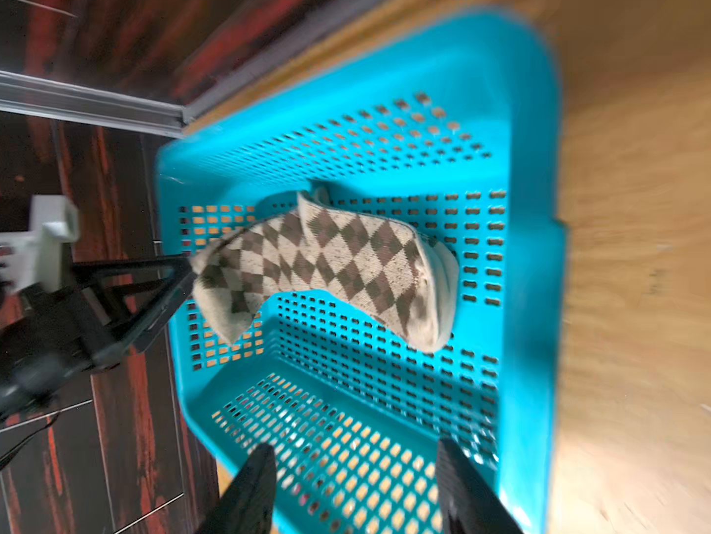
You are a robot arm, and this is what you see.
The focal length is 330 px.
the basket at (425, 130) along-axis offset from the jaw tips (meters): 0.12
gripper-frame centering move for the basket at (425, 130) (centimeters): 4 to the right, then 7 up
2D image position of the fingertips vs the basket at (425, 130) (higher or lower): lower
